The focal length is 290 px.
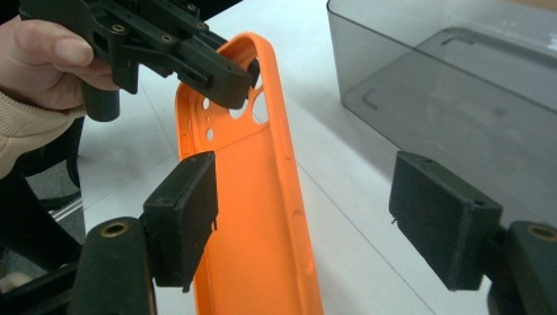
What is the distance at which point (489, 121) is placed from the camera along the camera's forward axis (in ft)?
0.471

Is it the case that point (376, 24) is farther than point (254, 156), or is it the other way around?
point (376, 24)

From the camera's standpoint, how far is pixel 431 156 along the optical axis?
8.14 inches

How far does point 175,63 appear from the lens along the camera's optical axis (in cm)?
14.8

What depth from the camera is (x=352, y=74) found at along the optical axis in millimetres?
228

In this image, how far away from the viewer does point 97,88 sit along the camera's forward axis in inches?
8.06

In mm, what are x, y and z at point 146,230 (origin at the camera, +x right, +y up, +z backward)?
(-30, -17, -64)

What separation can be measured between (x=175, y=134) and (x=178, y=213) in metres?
0.278

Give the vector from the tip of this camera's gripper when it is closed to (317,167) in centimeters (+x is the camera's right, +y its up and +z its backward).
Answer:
(2.5, -0.3, -13.6)

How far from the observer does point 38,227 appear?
0.457 m

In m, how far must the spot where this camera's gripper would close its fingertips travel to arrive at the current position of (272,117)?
0.027

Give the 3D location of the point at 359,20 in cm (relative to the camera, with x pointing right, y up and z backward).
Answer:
(6.9, 11.7, -24.2)

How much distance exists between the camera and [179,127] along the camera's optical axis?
17.0 centimetres

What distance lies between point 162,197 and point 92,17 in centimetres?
12.0

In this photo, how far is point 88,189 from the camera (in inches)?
11.96

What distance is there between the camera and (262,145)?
0.140 m

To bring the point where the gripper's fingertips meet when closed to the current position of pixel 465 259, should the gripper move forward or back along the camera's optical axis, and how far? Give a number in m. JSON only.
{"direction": "back", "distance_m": 0.047}

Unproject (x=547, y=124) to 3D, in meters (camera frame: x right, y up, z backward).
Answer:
(0.112, 0.014, -0.118)

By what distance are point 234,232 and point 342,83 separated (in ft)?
0.561

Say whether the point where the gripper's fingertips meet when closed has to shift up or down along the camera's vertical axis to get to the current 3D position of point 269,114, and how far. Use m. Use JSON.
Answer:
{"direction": "up", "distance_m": 0.025}

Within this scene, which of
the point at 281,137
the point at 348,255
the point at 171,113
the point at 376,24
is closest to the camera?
the point at 281,137

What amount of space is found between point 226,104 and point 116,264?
111 millimetres

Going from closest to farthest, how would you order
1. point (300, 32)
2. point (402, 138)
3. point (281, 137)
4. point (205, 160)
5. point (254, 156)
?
1. point (205, 160)
2. point (281, 137)
3. point (254, 156)
4. point (402, 138)
5. point (300, 32)

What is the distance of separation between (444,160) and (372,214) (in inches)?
2.45

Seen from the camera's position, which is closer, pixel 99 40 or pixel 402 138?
pixel 99 40

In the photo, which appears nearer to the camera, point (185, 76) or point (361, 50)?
point (185, 76)

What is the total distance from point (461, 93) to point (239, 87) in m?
0.115
